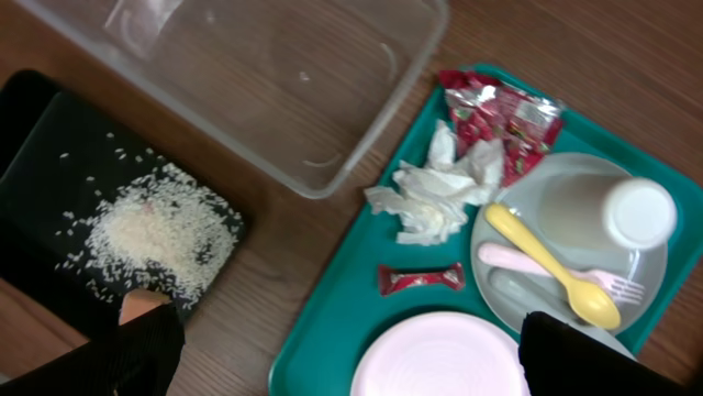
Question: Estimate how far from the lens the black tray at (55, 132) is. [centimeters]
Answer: That's 37 cm.

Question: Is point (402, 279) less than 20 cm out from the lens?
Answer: no

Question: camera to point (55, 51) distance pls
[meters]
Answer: Its depth is about 0.37 m.

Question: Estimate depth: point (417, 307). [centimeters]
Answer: Roughly 37 cm.

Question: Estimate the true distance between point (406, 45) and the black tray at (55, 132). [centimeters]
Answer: About 38 cm, straight-line.

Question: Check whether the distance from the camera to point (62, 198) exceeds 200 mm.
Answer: yes

